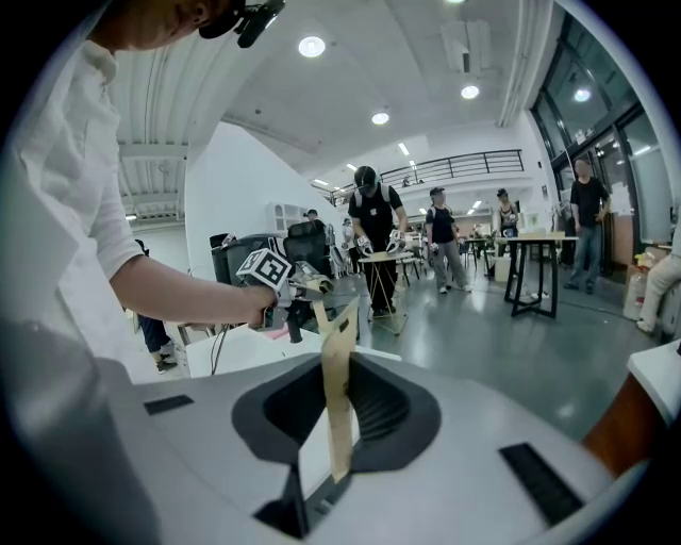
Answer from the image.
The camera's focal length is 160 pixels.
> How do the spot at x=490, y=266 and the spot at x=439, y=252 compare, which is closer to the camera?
spot at x=439, y=252
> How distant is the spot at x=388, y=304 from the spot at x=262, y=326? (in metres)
1.66
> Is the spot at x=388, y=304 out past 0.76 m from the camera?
Yes.
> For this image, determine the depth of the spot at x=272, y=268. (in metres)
0.30
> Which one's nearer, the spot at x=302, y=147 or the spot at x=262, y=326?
spot at x=262, y=326
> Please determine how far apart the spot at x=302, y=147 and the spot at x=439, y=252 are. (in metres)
7.35
